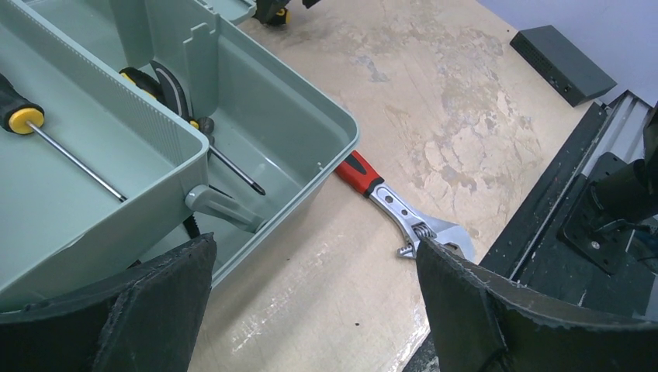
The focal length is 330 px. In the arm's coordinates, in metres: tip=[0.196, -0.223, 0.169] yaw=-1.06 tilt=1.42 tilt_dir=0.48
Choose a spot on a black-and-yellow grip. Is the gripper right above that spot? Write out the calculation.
Black-and-yellow grip: at (21, 111)
Spot straight below the gripper: (286, 319)
Gap right in the picture ≈ -0.144 m
Gap up in the picture ≈ 0.056 m
Picture right, in the arm's axes = (cos(yaw), sin(yaw)) = (cos(-1.06), sin(-1.06)) = (0.489, -0.872)
Picture up, in the arm's axes = (-sin(yaw), cos(yaw)) = (0.872, 0.489)
Move = gap right * picture right + gap up * picture up = -0.144 * (0.489, -0.872) + 0.056 * (0.872, 0.489) = (-0.022, 0.153) m
Goal = tip + move = (0.196, -0.223) + (-0.022, 0.153) = (0.174, -0.070) m
Length of the move = sqrt((-0.022)^2 + 0.153^2) = 0.155 m
Lined up (within 0.02 m)? 0.155 >= 0.02, so no
